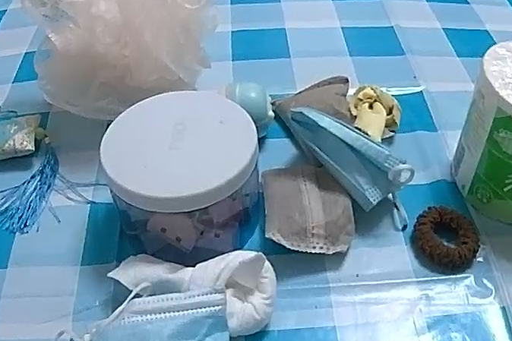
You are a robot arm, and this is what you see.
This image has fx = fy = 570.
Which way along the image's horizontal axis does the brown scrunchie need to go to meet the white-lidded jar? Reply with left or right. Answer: left
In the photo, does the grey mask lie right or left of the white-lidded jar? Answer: right
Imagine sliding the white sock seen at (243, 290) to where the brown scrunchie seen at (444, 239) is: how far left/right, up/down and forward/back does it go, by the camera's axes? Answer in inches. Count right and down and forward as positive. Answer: [+5.4, -1.2, +1.9]
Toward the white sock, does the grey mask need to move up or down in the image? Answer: down
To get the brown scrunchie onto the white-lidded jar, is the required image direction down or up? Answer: up
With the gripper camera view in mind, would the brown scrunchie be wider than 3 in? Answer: no
